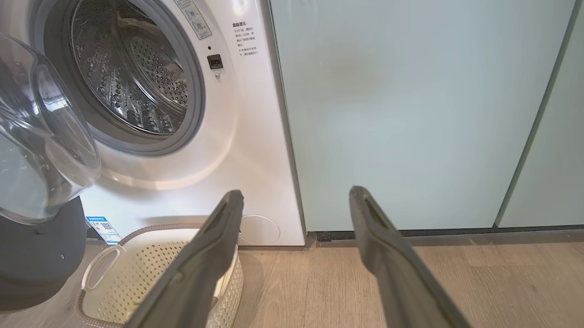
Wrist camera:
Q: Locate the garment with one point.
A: I can't tell, because I don't see any garment.
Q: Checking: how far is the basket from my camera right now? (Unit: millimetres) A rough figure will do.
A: 626 mm from the camera.
